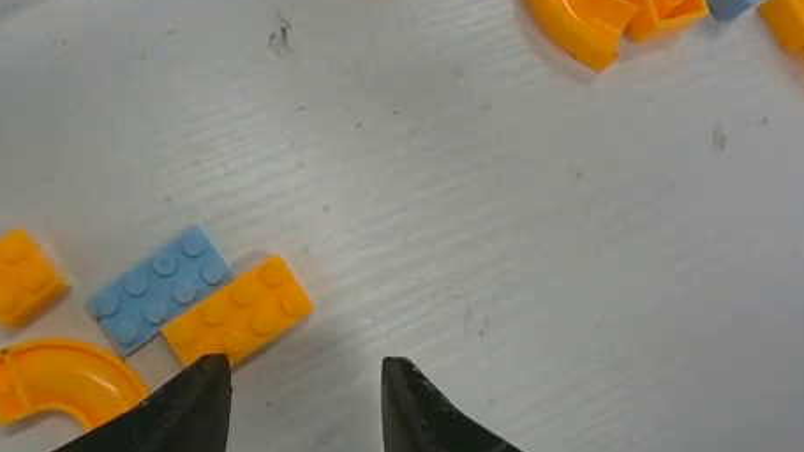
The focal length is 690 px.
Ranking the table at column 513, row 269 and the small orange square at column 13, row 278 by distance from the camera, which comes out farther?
table
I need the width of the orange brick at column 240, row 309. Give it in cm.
1.7
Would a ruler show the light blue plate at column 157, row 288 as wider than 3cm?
no
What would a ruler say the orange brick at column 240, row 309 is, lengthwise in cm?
3.2
